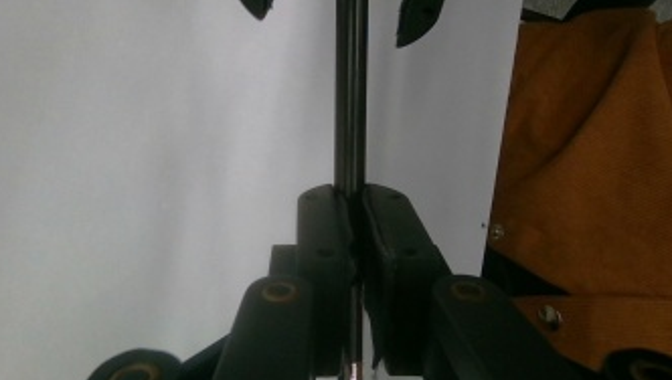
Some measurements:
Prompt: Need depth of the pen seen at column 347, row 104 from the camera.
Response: 85 millimeters

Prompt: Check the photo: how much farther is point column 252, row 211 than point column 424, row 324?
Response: 108 millimeters

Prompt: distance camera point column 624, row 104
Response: 251 millimeters

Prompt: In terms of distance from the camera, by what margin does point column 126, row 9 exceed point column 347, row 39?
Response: 109 millimeters

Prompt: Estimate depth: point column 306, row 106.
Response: 198 millimeters

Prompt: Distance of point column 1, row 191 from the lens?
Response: 170 millimeters

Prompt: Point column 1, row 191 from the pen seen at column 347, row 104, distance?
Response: 164 millimeters

